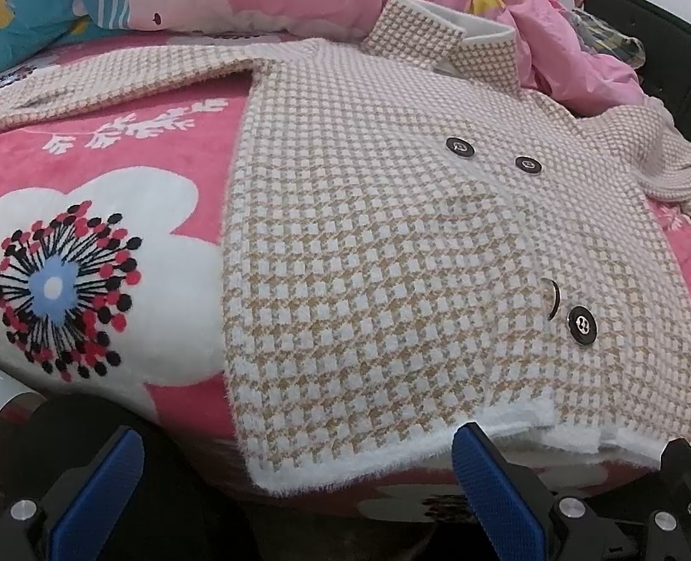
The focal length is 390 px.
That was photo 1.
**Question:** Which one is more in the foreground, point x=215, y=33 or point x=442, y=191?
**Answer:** point x=442, y=191

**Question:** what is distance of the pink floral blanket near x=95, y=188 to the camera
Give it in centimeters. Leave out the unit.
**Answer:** 24.7

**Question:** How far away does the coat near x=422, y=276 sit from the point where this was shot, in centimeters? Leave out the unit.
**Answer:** 22.5

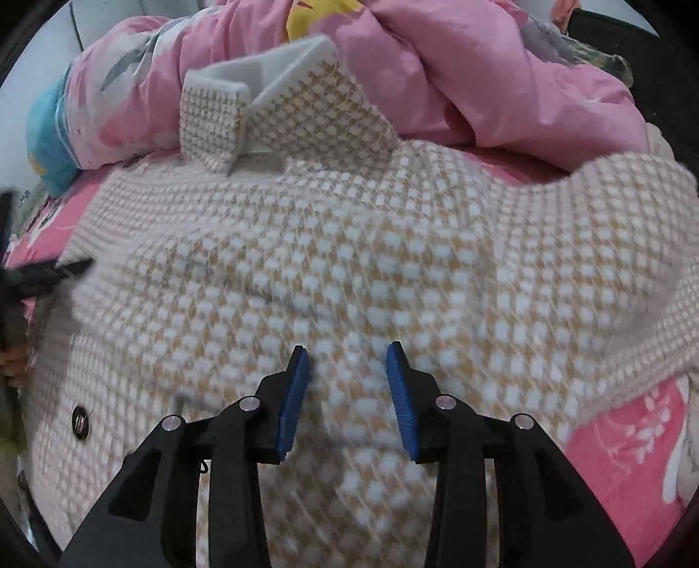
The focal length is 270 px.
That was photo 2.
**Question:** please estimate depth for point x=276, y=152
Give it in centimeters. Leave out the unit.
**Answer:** 21.4

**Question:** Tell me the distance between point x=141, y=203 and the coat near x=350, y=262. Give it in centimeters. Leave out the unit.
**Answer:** 25.0

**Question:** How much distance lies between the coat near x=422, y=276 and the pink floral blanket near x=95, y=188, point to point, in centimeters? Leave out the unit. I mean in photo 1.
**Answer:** 24.7

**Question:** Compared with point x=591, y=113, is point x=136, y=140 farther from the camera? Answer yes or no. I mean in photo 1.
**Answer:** No.

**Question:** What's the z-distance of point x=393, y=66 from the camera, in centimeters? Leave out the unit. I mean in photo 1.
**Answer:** 48.7

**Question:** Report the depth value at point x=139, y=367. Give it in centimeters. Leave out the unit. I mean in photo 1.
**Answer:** 21.0

